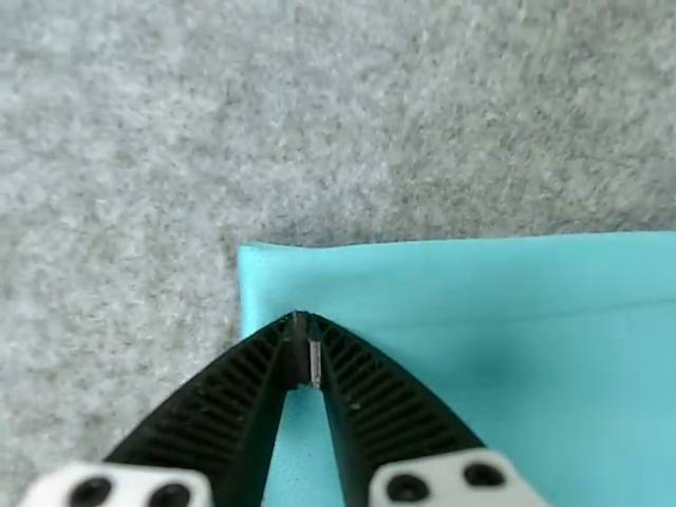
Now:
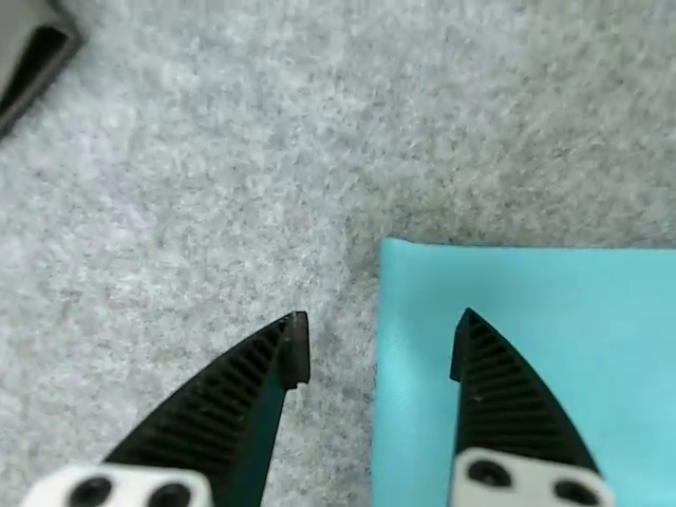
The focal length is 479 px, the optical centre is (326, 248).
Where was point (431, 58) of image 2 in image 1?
[283, 43]
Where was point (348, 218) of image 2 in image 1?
[222, 237]
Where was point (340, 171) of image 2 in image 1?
[203, 184]
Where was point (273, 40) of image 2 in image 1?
[98, 44]
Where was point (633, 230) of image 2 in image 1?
[555, 213]
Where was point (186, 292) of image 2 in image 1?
[47, 347]
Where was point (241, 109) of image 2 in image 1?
[75, 126]
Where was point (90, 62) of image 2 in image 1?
out of view
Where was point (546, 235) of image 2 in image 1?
[456, 230]
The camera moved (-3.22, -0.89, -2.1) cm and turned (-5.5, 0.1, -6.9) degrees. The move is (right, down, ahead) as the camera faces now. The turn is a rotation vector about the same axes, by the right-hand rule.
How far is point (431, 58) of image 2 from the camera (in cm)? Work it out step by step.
Same point in image 1: (283, 43)
Lens distortion: small
Corrected for the turn = (283, 43) rotated by (5.5, -0.1, 6.9) degrees = (309, -18)
Parallax in x = 309 - 431 = -122 px
Pixels from centre = 309 - 326 = -17 px
Depth = (focal length * move right - pixels from centre * move ahead) / parallax = (479 * (-3.22) - (-17) * (-2.1)) / (-122) = (-1542.38 - 35.7) / (-122) = -1578.08 / (-122) = 12.9 cm
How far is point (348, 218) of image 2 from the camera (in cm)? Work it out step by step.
Same point in image 1: (222, 237)
Lens distortion: small
Corrected for the turn = (222, 237) rotated by (5.5, -0.1, 6.9) degrees = (225, 178)
Parallax in x = 225 - 348 = -123 px
Pixels from centre = 225 - 326 = -101 px
Depth = (focal length * move right - pixels from centre * move ahead) / parallax = (479 * (-3.22) - (-101) * (-2.1)) / (-123) = (-1542.38 - 212.1) / (-123) = -1754.48 / (-123) = 14.3 cm
